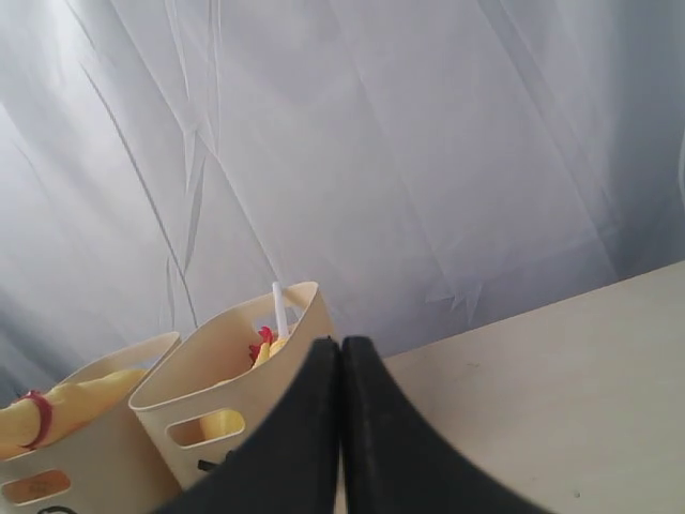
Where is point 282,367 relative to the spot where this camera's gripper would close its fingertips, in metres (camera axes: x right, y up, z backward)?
(-0.054, -0.092, -0.371)

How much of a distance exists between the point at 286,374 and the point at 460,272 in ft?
1.273

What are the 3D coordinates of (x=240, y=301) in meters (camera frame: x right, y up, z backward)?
(-0.165, -0.110, -0.868)

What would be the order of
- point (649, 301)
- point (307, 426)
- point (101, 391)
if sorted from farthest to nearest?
point (649, 301) → point (101, 391) → point (307, 426)

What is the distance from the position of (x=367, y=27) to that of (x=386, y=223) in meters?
0.278

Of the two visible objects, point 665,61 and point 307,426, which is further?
point 665,61

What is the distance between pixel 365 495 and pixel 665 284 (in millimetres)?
664

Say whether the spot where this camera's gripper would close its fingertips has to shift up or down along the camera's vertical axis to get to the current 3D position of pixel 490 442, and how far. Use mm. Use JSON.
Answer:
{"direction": "down", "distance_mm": 156}

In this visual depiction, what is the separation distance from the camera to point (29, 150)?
883 millimetres

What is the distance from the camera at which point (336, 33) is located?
74.2 centimetres

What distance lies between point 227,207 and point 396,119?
0.970 feet

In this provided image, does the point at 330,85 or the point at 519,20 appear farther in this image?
the point at 330,85

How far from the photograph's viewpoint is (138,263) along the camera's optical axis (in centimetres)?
88.4

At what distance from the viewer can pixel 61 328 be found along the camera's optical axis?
948 millimetres

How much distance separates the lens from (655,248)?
0.742m

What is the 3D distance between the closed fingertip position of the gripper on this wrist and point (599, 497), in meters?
0.355

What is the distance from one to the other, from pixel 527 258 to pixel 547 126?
0.189 metres

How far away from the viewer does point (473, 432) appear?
0.505 metres

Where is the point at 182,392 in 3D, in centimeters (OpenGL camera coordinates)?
(-17.9, -17.9, -59.9)

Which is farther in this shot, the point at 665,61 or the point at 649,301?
the point at 665,61

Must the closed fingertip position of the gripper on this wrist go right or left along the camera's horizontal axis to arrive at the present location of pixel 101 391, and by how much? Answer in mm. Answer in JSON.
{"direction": "left", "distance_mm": 244}

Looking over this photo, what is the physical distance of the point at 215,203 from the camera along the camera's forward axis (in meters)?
0.833

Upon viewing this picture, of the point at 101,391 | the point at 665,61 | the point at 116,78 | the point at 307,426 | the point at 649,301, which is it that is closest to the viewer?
the point at 307,426

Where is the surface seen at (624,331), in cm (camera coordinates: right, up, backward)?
(29.7, -10.1, -55.7)

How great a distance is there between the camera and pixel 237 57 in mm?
776

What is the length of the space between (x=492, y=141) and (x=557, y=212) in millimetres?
136

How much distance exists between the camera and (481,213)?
768 millimetres
